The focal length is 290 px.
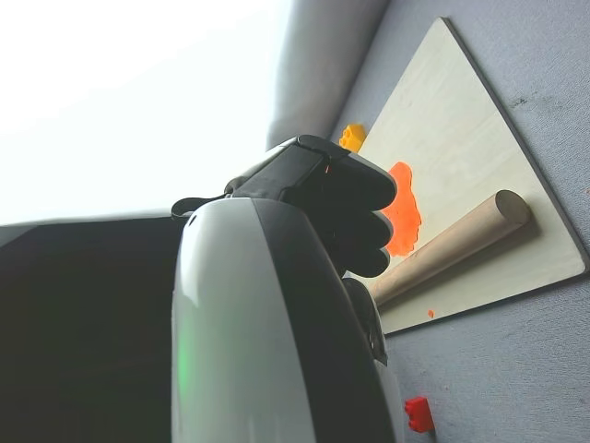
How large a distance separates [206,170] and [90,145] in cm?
16.3

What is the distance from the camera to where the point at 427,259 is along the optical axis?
24.5 centimetres

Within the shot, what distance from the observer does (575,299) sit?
0.554 feet

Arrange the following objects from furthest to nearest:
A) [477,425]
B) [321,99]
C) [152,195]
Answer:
[152,195], [321,99], [477,425]

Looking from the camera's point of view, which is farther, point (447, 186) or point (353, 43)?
point (353, 43)

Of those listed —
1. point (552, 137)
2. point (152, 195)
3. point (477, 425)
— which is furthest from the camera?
point (152, 195)

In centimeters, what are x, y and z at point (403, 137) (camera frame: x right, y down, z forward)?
(9.6, -10.6, 28.4)

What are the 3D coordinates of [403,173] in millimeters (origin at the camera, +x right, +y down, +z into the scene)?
(97, -73, 290)

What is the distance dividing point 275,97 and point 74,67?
22.9 centimetres

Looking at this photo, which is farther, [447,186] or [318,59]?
[318,59]

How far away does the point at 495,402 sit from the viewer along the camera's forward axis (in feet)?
0.754

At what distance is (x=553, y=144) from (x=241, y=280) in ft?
0.680

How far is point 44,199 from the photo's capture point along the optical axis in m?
0.460

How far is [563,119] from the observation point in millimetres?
163

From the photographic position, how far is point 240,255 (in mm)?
66

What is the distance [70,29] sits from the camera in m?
0.271

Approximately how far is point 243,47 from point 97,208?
15.16 inches

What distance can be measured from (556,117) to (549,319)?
12.7cm

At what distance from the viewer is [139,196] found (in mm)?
503

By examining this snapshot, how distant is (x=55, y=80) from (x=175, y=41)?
0.144 meters

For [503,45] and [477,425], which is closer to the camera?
[503,45]

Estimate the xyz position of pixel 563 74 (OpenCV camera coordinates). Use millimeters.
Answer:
(149, -99, 158)

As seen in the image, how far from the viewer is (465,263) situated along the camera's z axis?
236mm
